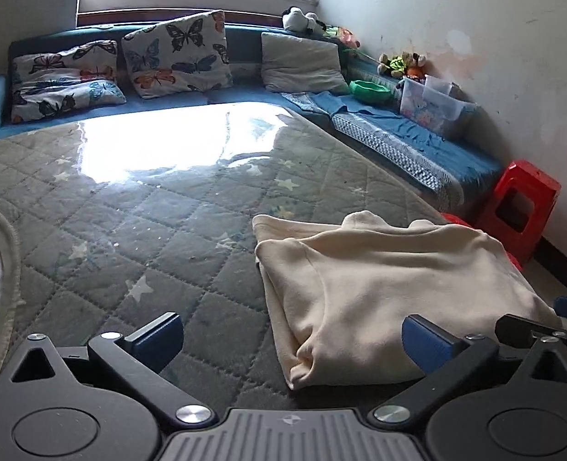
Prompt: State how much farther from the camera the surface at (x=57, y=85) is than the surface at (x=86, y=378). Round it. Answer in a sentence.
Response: From the camera, the surface at (x=57, y=85) is more distant than the surface at (x=86, y=378) by 1.2m.

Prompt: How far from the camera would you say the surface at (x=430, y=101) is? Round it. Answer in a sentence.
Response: From the look of it, the surface at (x=430, y=101) is 1.8m from the camera.

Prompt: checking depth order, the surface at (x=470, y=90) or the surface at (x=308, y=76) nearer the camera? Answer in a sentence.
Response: Of the surface at (x=470, y=90) and the surface at (x=308, y=76), the one in front from the camera's view is the surface at (x=470, y=90).

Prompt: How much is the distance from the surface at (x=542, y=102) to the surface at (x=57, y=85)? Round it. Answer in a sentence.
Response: The straight-line distance between the surface at (x=542, y=102) and the surface at (x=57, y=85) is 2.6m.

